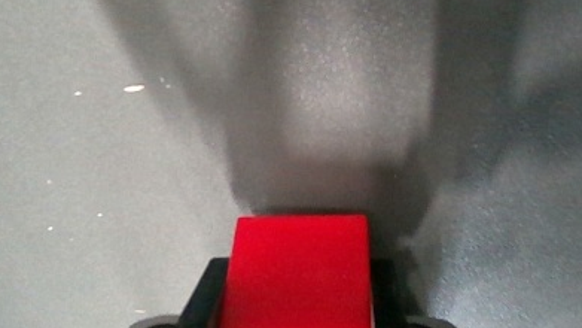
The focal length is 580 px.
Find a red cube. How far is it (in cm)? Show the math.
Position in the image: (299, 306)
Edge pixels: (222, 310), (372, 310)
Size in pixels = 372 - 222 = 150 px
Physical size ≈ 3.4 cm
Distance from the camera = focal length × physical size / size in pixels = 580 × 3.4 / 150 = 13.1 cm
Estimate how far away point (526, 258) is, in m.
0.167
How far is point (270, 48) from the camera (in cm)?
12.5
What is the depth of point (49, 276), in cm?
20.1
